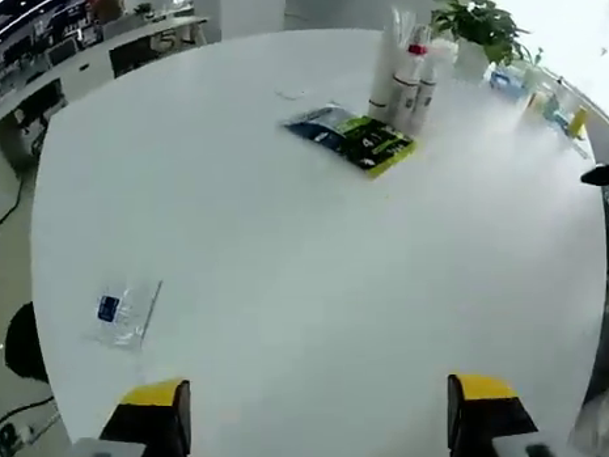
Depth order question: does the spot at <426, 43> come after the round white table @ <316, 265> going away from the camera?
yes
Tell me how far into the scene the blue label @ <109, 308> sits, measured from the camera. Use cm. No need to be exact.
19 centimeters
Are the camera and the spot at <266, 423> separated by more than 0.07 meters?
yes
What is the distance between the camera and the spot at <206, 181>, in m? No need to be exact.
0.29 meters
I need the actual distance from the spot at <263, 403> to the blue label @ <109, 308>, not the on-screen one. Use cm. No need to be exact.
15 centimeters
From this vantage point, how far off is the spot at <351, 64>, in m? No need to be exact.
0.59 meters
